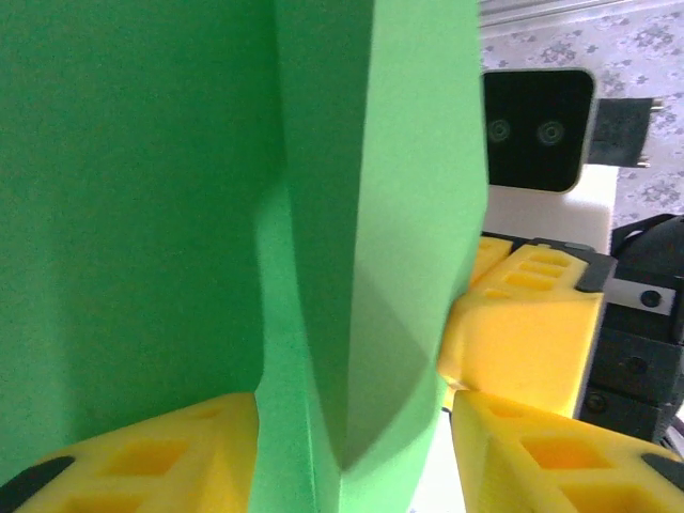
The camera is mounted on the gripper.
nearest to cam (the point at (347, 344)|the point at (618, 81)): point at (347, 344)
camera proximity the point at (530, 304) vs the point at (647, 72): point at (530, 304)
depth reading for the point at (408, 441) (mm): 88
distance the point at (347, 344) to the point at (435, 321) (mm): 21
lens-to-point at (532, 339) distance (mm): 88
